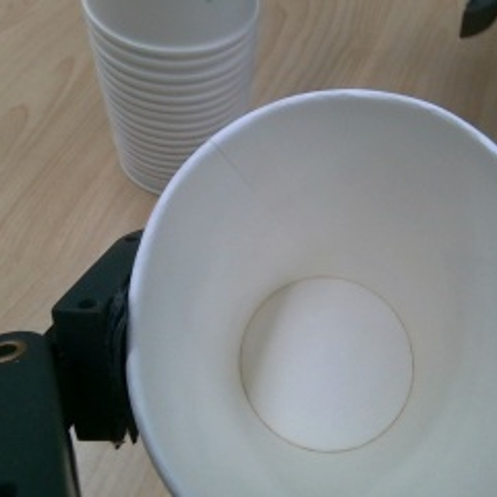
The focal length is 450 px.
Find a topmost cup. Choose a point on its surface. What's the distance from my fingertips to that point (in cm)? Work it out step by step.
Where the fingertips would meet: at (319, 278), depth ≈ 11.4 cm
Topmost cup: at (166, 27), depth ≈ 16.5 cm
Forward = object depth - fingertip depth = 16.5 - 11.4 = 5.1 cm
Right of the fingertips ≈ -5.2 cm
Down from the fingertips ≈ -8.9 cm
Distance = √(forward² + right² + down²) = √(5.1² + (-5.2)² + (-8.9)²) = 11.5 cm
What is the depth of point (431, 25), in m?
0.37
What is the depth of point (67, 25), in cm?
30.7
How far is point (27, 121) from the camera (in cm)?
26.2
